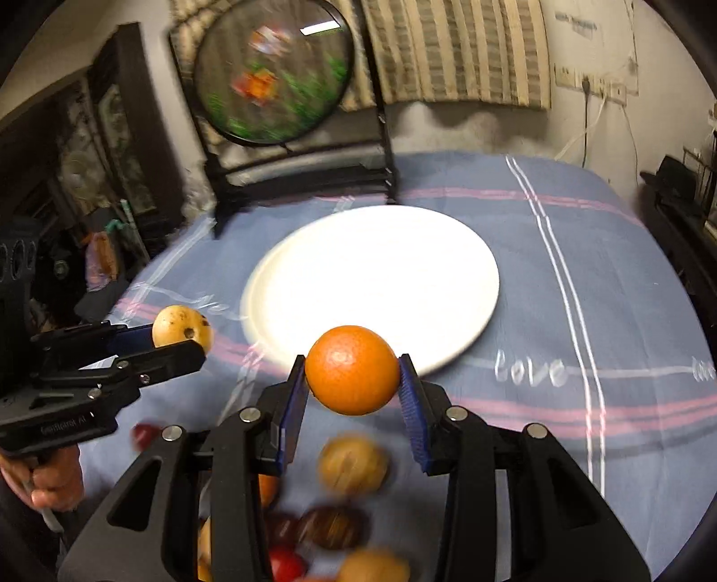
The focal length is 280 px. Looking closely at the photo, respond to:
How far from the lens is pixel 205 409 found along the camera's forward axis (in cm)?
22.0

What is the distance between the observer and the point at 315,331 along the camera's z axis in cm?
25.9

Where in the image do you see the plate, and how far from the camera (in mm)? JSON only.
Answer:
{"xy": [377, 278], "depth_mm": 300}

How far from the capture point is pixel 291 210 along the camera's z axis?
0.467 m

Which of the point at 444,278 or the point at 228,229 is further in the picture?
the point at 228,229

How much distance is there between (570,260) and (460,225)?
0.142 m

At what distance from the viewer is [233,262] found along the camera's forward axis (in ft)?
1.248

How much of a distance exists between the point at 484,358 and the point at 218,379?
0.249 metres

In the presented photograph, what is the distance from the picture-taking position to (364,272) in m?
0.311

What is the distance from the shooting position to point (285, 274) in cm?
32.1

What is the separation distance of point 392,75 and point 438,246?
2.630 feet

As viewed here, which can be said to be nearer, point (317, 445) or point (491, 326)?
point (317, 445)

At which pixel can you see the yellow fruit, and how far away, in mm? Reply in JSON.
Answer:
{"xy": [182, 330], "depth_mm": 129}

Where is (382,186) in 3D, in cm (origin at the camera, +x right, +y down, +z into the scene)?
(4.9, -19.2, 47.5)

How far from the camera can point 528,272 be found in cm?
25.2

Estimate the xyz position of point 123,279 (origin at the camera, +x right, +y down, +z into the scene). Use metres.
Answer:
(-1.582, -0.092, 1.395)

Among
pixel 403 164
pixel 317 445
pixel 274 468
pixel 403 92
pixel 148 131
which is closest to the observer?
pixel 274 468

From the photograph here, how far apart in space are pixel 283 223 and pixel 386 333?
281 millimetres

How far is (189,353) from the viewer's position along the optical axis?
126 millimetres
